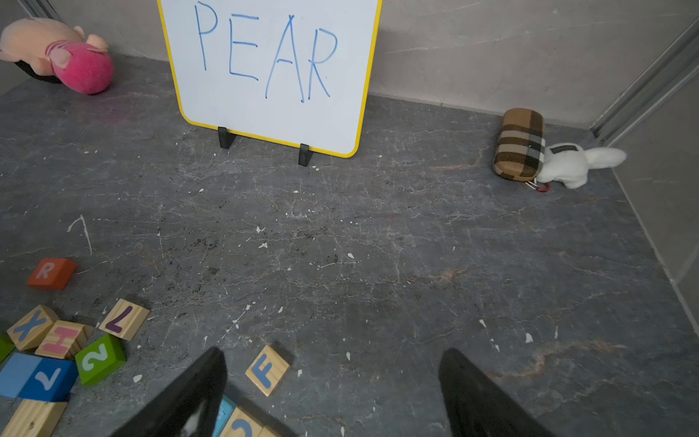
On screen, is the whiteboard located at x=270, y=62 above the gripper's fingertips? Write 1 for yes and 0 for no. 1.
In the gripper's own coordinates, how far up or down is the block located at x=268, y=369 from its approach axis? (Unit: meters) Down: 0.134 meters.
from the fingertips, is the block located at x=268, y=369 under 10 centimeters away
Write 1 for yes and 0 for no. 0
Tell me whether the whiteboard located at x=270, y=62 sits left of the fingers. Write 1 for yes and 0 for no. 1
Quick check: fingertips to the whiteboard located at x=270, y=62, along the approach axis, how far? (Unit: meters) About 0.323 meters.
